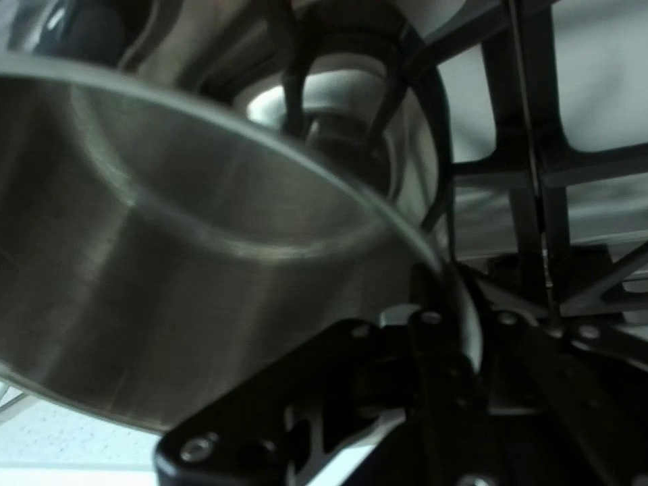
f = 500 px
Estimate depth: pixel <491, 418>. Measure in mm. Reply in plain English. The range from the camera to pixel <491, 418> is 87 mm.
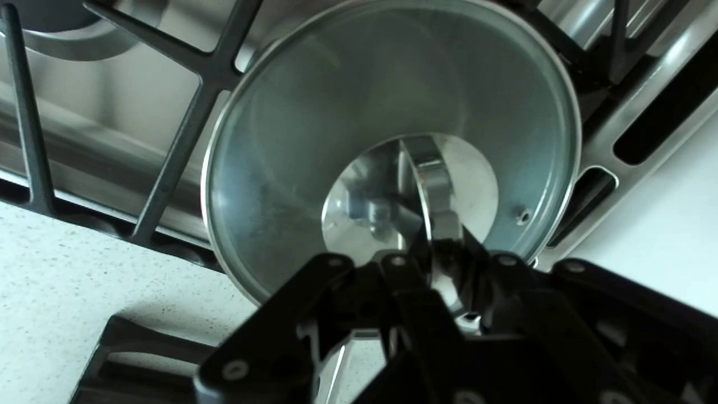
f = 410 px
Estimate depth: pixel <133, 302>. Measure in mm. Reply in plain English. The range from the camera to pixel <133, 302> is 372 mm.
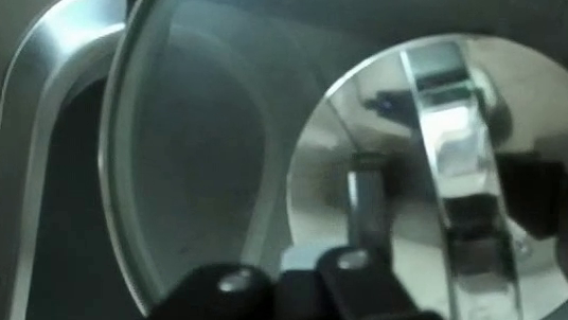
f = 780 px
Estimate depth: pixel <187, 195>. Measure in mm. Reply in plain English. The range from the camera to pixel <187, 195> is 207 mm.
